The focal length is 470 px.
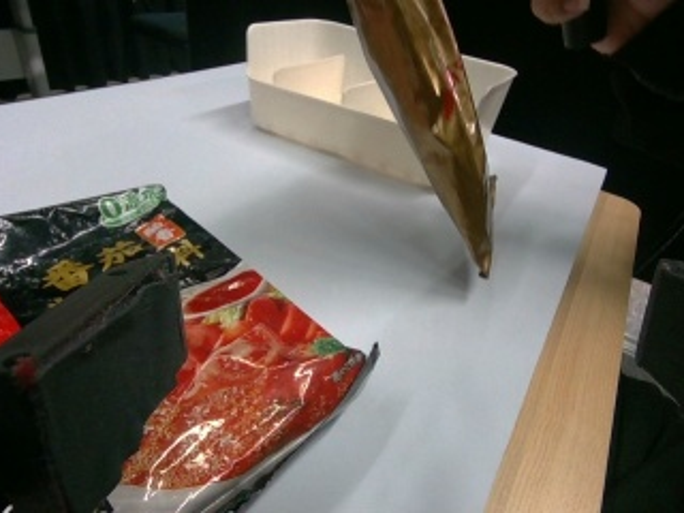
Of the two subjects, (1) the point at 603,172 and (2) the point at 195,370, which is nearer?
(2) the point at 195,370

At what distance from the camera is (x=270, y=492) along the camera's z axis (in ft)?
0.573

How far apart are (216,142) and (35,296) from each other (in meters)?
0.244

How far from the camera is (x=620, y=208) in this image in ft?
1.565

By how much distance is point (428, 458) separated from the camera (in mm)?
193

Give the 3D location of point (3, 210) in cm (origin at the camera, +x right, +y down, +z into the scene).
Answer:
(-21.2, -2.9, 30.2)

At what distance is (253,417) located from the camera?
0.161 m

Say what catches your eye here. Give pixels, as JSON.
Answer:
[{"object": "packet", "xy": [434, 118]}]

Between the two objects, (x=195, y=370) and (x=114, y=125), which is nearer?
(x=195, y=370)

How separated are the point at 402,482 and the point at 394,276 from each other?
13.7 centimetres

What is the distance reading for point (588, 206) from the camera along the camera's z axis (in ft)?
1.402

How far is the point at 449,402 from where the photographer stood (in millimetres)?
219

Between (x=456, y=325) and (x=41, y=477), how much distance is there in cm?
23.4

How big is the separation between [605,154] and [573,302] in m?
0.349

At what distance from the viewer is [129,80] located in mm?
2399

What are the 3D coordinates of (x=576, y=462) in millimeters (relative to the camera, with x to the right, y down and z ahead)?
(115, 101, 220)

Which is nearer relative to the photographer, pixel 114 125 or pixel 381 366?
pixel 381 366

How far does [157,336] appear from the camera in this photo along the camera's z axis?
76 millimetres
